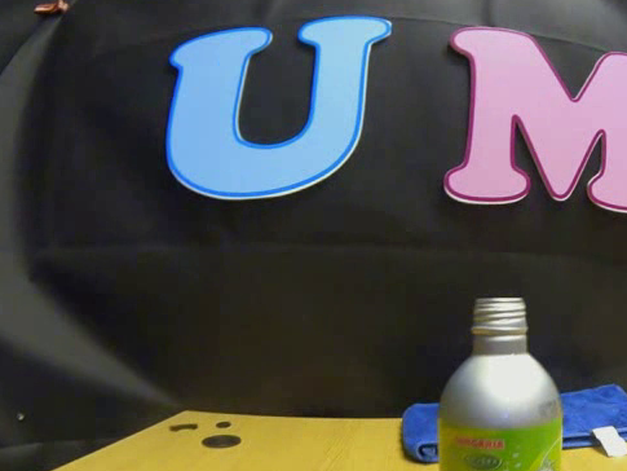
distance camera to the spot at pixel (260, 180) ... 58.9 cm
range to the spot at pixel (331, 150) ... 56.7 cm
the spot at pixel (219, 366) to the spot at pixel (503, 188) dist ... 50.8 cm
distance the spot at pixel (331, 150) to the spot at pixel (260, 215) ... 14.3 cm
camera range to the spot at pixel (582, 35) ... 52.5 cm
depth reading for the spot at pixel (260, 215) ... 60.5 cm
the spot at pixel (484, 53) distance from viewpoint ... 55.2 cm
sensor-to-spot at pixel (219, 366) distance ... 59.8 cm
